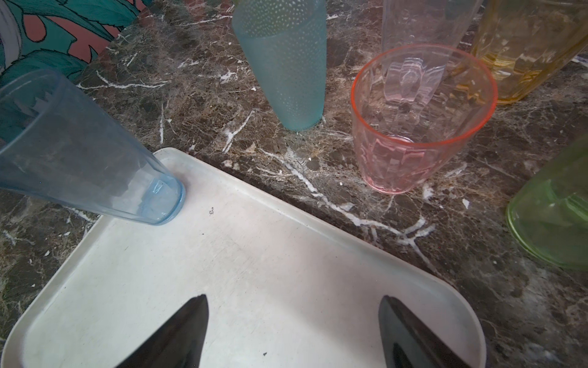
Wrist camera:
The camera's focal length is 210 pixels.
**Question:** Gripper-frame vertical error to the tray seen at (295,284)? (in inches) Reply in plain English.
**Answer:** Shift 2.6in down.

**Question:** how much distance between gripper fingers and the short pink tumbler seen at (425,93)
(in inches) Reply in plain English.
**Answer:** 7.1in away.

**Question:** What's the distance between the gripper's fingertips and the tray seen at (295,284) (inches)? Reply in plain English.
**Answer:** About 3.8in.

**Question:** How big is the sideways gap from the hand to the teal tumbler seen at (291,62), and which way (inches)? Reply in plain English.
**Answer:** Just about 0.1in right.

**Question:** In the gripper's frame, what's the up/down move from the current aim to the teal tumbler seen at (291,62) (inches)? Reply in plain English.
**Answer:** Go 3.9in up.

